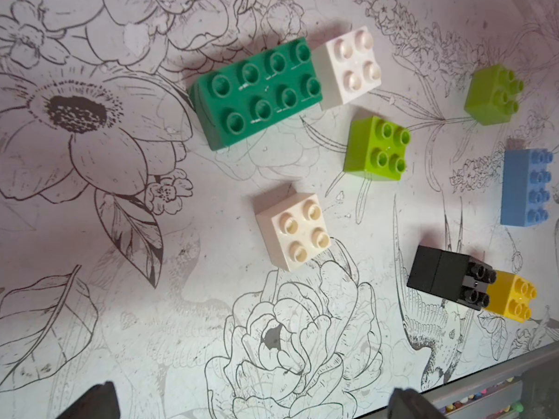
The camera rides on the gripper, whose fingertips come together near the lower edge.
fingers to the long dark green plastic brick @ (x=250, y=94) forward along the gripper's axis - 10cm
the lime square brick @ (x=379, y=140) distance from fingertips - 16cm
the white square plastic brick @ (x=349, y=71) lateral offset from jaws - 5cm right
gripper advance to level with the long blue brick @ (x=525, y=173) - 20cm
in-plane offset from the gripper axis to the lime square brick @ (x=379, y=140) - 7cm right; 5cm up
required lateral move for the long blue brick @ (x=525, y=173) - right
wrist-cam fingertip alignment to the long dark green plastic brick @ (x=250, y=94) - 0cm left; 7cm up
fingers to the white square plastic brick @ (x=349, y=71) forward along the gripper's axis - 13cm
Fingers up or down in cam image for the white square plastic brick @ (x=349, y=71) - up
